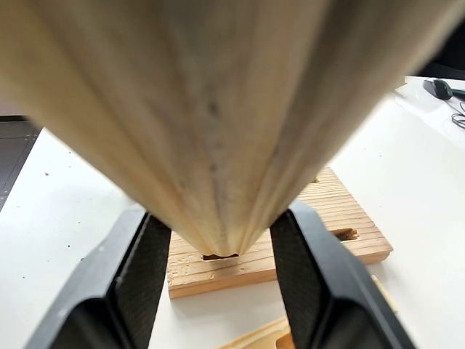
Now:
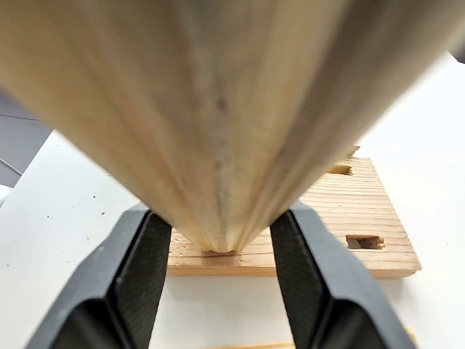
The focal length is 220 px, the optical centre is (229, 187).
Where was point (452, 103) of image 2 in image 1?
hidden
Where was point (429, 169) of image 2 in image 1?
[344, 161]
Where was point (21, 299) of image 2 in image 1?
out of view
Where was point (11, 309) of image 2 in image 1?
out of view
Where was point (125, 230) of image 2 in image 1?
on the gripper
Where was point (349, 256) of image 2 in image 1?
on the gripper
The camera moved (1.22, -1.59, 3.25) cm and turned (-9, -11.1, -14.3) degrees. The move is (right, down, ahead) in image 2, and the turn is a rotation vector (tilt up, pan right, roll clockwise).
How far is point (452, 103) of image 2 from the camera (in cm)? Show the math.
In image 1: hidden, so can't triangulate
Depth by eye ≈ 37.4 cm
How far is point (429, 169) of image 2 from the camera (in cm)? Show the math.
In image 1: (344, 161)
Lens distortion: small
With the camera's turn undone = (344, 161) rotated by (9, 11.1, 14.3) degrees = (417, 160)
Disparity in x = 417 − 429 = -12 px
Pixels from centre = 417 − 229 = 188 px
Depth = (focal length × move right − pixels from centre × move ahead) ÷ disparity = (220 × 1.22 − 188 × 3.25) ÷ (-12) = (268.4 − 611) ÷ (-12) = -342.6 ÷ (-12) = 28.6 cm
